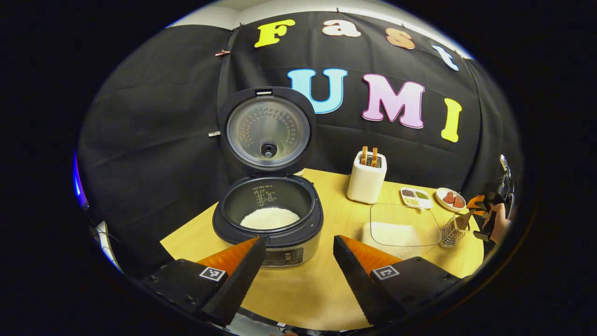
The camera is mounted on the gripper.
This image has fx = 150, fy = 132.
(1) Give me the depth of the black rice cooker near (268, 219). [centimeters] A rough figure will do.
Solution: Somewhere near 37 cm.
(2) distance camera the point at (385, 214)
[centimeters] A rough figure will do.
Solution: Around 44 cm.
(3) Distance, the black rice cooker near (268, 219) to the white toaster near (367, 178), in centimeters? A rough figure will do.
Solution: Approximately 35 cm.
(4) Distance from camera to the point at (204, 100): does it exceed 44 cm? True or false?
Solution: true
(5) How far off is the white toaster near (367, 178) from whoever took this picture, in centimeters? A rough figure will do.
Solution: I'd estimate 47 cm.
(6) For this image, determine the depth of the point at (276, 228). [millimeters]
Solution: 236 mm, roughly.
